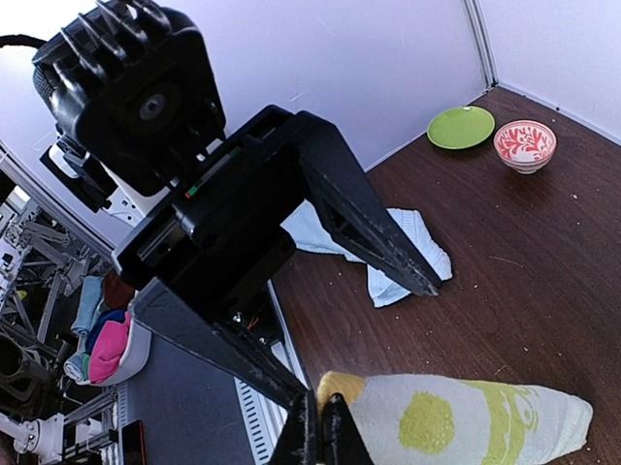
Operator: What distance is there between the spot at x=200, y=210 and the spot at x=584, y=309? Give it in cm. Just the number.
Robot: 46
Operator: Need depth of the spot at x=359, y=310 from the camera. Give it in cm. Just the number.
Robot: 51
Operator: Is the spot at x=458, y=252 at a shallower depth than the spot at x=349, y=278? Yes or no?
Robot: yes
Operator: Is it the spot at x=584, y=309 or the spot at x=565, y=72 that's farther from the camera?
Robot: spot at x=565, y=72
